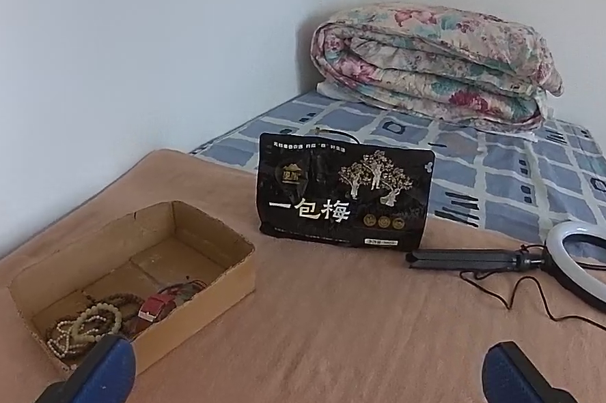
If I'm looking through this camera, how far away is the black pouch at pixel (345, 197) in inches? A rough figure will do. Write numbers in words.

twenty-two inches

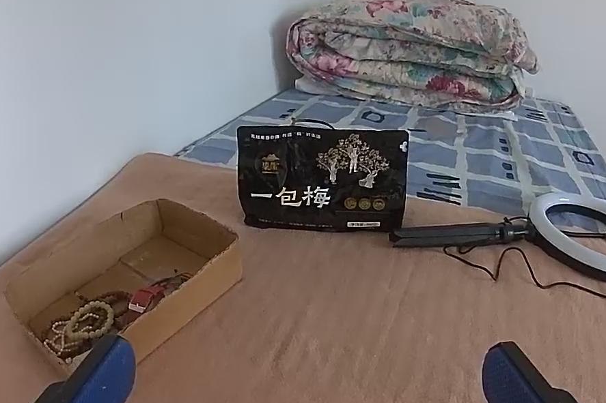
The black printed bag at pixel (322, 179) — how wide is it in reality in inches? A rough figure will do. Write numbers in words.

six inches

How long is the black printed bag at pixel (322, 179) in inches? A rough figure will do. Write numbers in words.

nine inches

